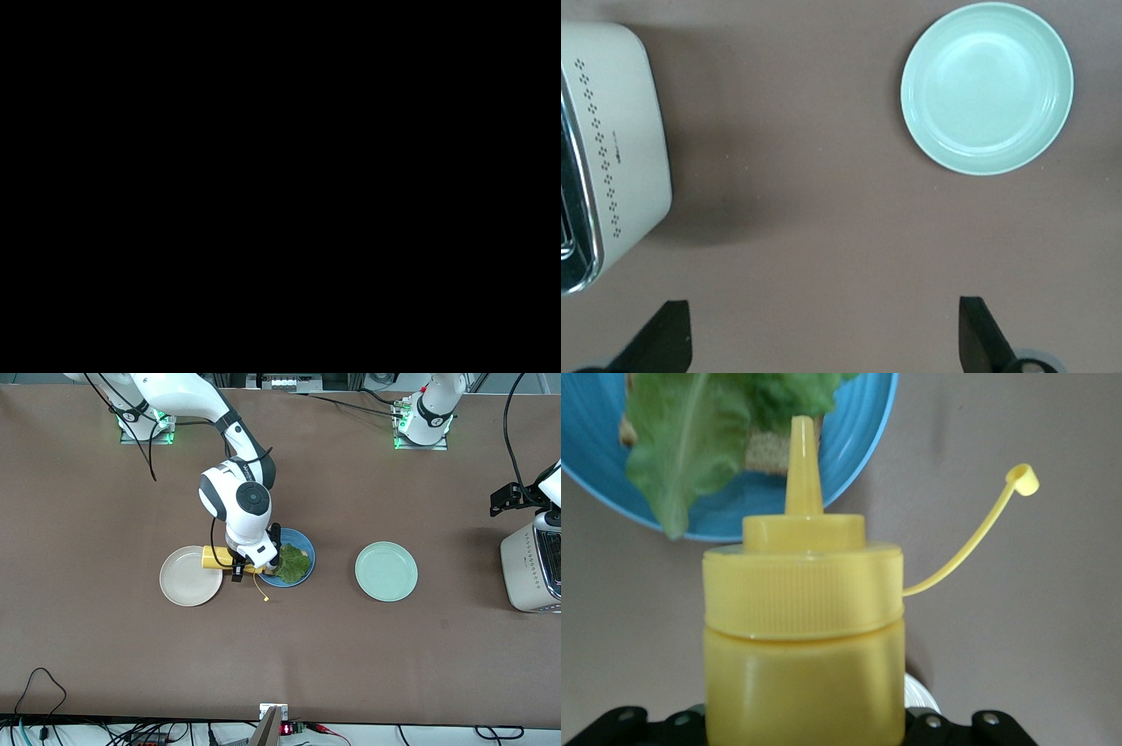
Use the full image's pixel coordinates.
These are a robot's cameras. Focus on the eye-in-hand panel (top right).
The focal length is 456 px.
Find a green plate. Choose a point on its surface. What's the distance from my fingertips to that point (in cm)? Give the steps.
Where the fingertips would meet: pixel (828, 308), depth: about 16.4 cm
Green plate: pixel (988, 88), depth: about 53.8 cm
Ahead = object depth - fingertip depth = 53.8 - 16.4 = 37.4 cm
Right of the fingertips: about 16.6 cm
Down from the fingertips: about -12.0 cm
Total distance = sqrt(ahead^2 + right^2 + down^2) = sqrt(37.4^2 + 16.6^2 + (-12.0)^2) = 42.6 cm
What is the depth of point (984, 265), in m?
0.59
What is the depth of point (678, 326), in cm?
14.0
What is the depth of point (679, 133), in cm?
55.7
